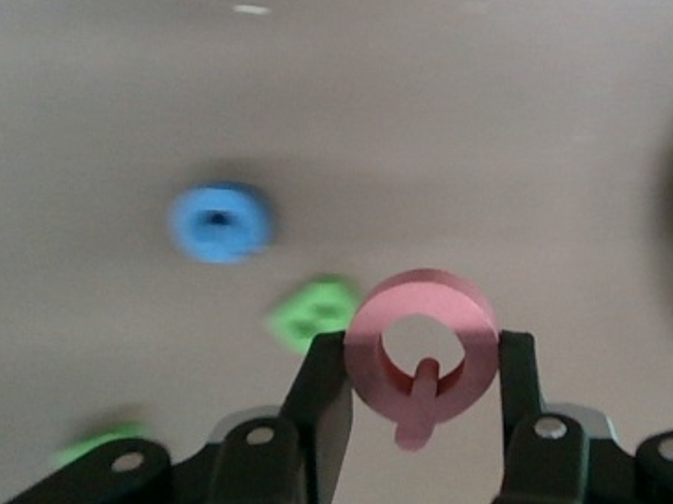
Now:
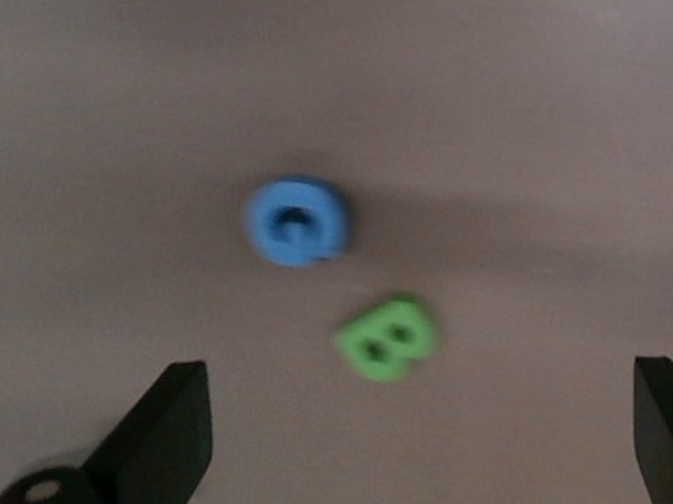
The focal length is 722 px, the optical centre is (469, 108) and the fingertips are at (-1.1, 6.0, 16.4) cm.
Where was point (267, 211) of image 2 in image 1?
[192, 216]
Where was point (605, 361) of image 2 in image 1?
[512, 305]
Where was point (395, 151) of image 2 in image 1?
[302, 149]
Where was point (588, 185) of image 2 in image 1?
[478, 157]
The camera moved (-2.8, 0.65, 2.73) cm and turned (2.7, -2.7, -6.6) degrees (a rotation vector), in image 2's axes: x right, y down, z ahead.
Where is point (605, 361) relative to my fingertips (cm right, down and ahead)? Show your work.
Match in image 1: (512, 305)
Lens distortion: small
With the camera's turn undone = (512, 305) rotated by (-2.7, 2.7, 6.6) degrees = (522, 348)
Shift in x = 522 - 605 = -83 px
Pixels from centre = 522 - 469 = 53 px
Depth = (focal length * move right - pixels from centre * move ahead) / shift = (722 * (-2.8) - 53 * 2.73) / (-83) = (-2021.6 - 144.69) / (-83) = -2166.29 / (-83) = 26.1 cm
Right of the camera = (x - centre x) * depth / focal length = (605 - 469) * 26.1 / 722 = 4.9 cm
Down from the camera = (y - centre y) * depth / focal length = (361 - 108) * 26.1 / 722 = 9.1 cm
From the fingertips = (right, down, depth) - fingertips = (4.9, 9.1, 26.1) - (-1.1, 6.0, 16.4) = (6.0, 3.1, 9.7) cm
Between the fingers? no
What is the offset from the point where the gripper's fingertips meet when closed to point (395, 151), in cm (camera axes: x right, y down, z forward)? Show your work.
Match in image 1: (302, 149)
Lens distortion: small
With the camera's turn undone = (302, 149) rotated by (-2.7, 2.7, 6.6) degrees = (331, 165)
Shift in x = 331 - 395 = -64 px
Pixels from centre = 331 - 469 = -138 px
Depth = (focal length * move right - pixels from centre * move ahead) / shift = (722 * (-2.8) - (-138) * 2.73) / (-64) = (-2021.6 - (-376.74)) / (-64) = -1644.86 / (-64) = 25.7 cm
Right of the camera = (x - centre x) * depth / focal length = (395 - 469) * 25.7 / 722 = -2.6 cm
Down from the camera = (y - centre y) * depth / focal length = (151 - 108) * 25.7 / 722 = 1.5 cm
From the fingertips = (right, down, depth) - fingertips = (-2.6, 1.5, 25.7) - (-1.1, 6.0, 16.4) = (-1.5, -4.5, 9.3) cm
Between the fingers? no
